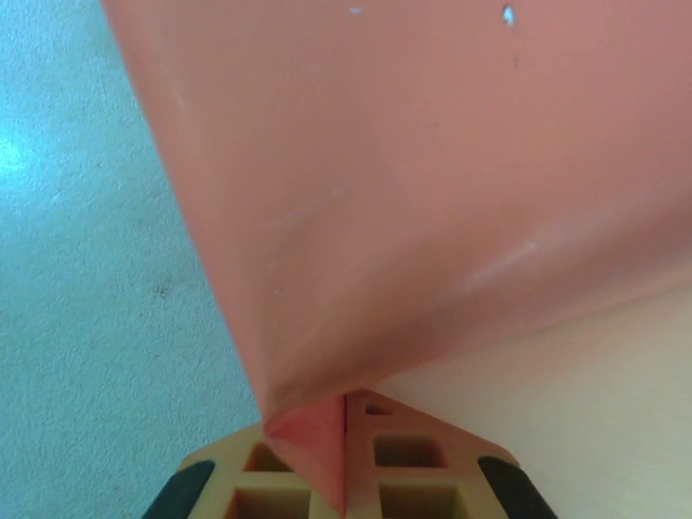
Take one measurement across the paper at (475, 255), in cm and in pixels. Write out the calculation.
Physical span ≈ 12.2 cm
Endpoints: (200, 255), (682, 255)
Span in pixels = 682 − 200 = 482 px
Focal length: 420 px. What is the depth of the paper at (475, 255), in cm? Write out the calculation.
Depth = focal length × physical span ÷ span in pixels = 420 × 12.2 ÷ 482 = 10.6 cm
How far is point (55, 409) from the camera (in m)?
0.106
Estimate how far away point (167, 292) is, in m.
0.111
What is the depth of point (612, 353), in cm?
10.4
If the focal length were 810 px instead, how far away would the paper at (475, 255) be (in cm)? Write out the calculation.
Depth = focal length × physical span ÷ span in pixels = 810 × 12.2 ÷ 482 = 20.5 cm
